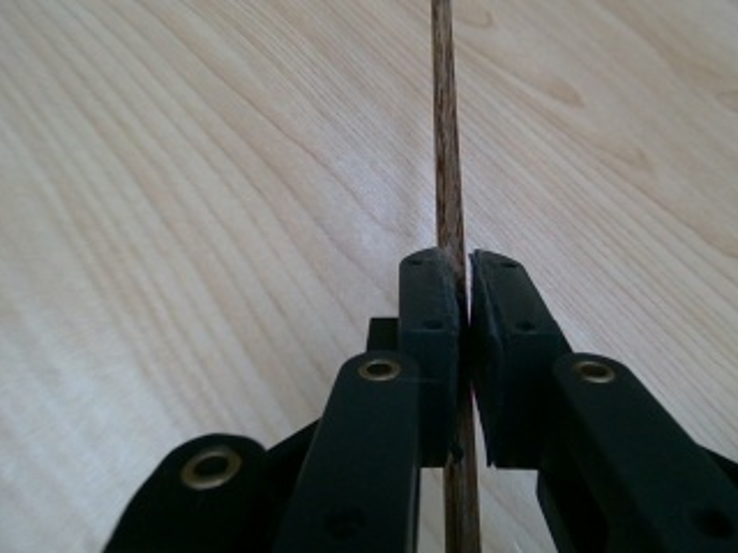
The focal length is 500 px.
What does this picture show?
It shows a black gripper with its two fingers on either side of a thin, dark brown stick-like strip, above a light wood-grain surface.
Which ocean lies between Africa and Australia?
The Indian Ocean lies between Africa and Australia.
Please tell me the depth of the wooden table at pixel (160, 208) as seen from the camera. (in inches) Format: JSON
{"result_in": 6.5}
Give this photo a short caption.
Black gripper around a thin brown stick
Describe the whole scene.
A black two-fingered gripper reaches in from the bottom of the photo over a pale surface with a wood-grain pattern. A thin, dark brown strip that looks like a wooden stick runs up and down the photo, passing between the gripper's fingers. Nothing else is on the visible part of the surface.
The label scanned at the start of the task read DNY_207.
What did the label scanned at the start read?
The label read DNY_207.
